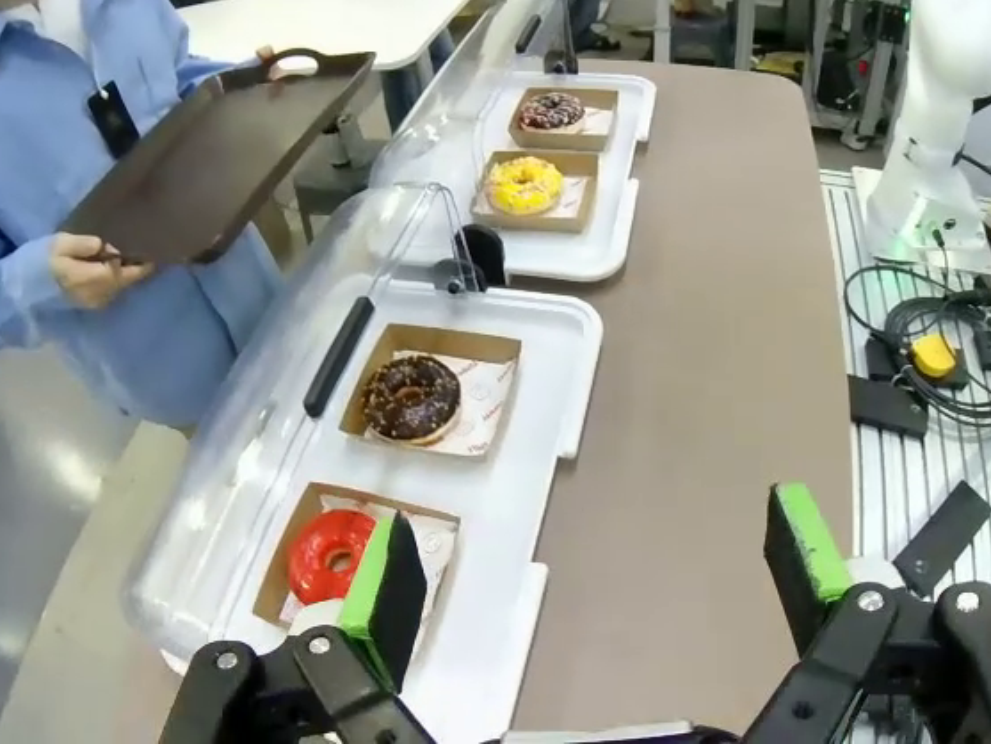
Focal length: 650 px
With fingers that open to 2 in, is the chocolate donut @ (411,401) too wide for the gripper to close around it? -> Yes.
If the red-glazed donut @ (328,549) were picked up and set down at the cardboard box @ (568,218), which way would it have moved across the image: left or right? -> Right.
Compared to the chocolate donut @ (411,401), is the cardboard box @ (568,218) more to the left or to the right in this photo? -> Right.
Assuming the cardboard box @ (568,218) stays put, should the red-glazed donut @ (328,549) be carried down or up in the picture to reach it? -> Up.
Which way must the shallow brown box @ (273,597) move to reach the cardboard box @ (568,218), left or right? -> Right.
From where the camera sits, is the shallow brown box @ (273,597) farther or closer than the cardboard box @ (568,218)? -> Closer.
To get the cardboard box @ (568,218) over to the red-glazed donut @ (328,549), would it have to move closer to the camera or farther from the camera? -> Closer.
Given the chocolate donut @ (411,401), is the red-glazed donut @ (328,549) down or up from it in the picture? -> Down.
